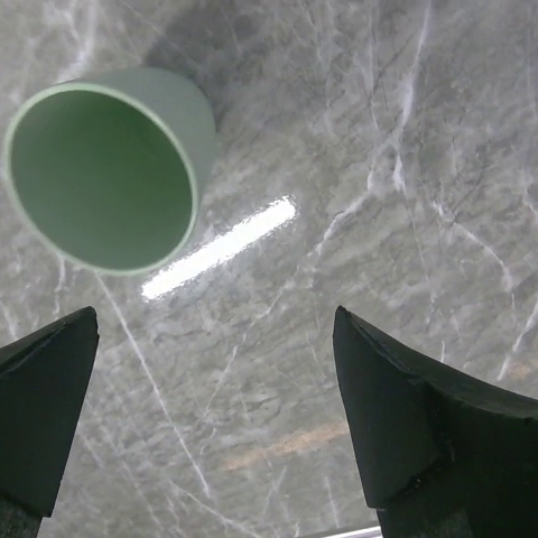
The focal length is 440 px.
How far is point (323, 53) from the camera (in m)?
0.225
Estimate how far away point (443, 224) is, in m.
0.266
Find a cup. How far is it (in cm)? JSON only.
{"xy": [111, 151], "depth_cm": 23.3}
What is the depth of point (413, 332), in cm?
31.2
